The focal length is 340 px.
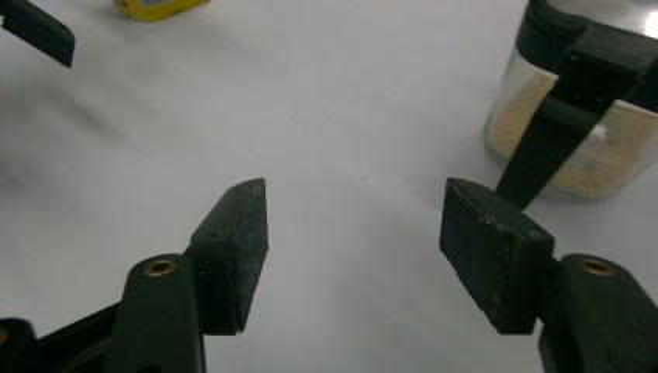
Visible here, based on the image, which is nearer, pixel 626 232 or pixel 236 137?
pixel 626 232

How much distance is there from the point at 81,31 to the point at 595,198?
45.6 cm

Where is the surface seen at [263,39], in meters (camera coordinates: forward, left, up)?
(0.287, 0.056, 0.125)

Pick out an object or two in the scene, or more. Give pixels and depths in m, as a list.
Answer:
- jar (598,146): 0.161 m

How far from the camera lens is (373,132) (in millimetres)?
217

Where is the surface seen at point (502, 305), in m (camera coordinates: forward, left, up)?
(0.073, -0.038, -0.026)

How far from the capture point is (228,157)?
0.741 ft

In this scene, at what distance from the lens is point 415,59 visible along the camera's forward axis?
0.245 metres

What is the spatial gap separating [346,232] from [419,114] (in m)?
0.093

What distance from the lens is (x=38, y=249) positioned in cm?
21.4

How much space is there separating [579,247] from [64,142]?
13.72 inches

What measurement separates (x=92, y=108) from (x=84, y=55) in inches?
3.25

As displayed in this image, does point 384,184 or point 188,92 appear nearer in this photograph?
point 384,184

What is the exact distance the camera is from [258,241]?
0.090m

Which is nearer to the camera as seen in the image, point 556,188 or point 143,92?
point 556,188

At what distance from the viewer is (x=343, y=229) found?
18.6cm

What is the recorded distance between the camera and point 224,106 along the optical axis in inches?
9.95

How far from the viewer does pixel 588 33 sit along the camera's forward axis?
116mm
